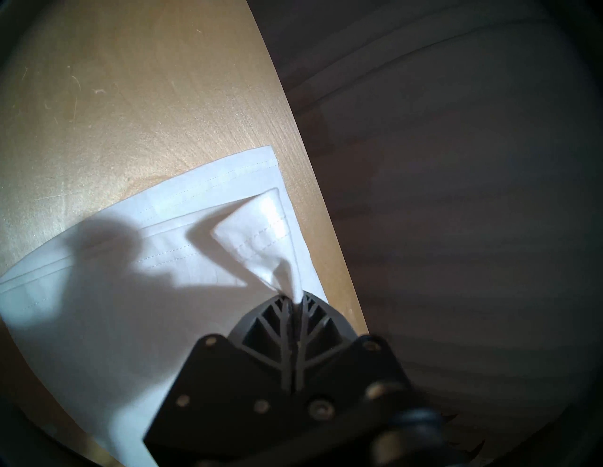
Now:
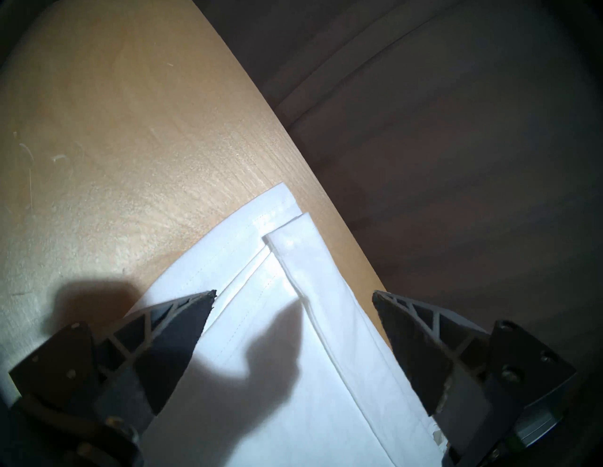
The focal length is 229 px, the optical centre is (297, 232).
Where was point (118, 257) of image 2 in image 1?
[127, 169]
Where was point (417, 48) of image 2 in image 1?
[452, 55]
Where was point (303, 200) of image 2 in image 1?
[287, 165]
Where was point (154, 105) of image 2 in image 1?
[178, 63]
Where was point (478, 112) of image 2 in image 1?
[496, 131]
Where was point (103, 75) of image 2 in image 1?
[144, 33]
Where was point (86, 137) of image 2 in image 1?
[122, 79]
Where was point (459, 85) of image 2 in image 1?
[484, 101]
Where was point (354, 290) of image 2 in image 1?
[312, 252]
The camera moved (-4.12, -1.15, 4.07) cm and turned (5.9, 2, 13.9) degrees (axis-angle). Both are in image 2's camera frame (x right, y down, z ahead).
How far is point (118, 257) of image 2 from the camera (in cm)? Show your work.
Match in image 1: (127, 169)
Lens distortion: too large to triangulate
Depth ≈ 10.5 cm
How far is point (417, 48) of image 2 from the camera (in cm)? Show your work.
Match in image 1: (452, 55)
Lens distortion: too large to triangulate
Depth ≈ 49.2 cm
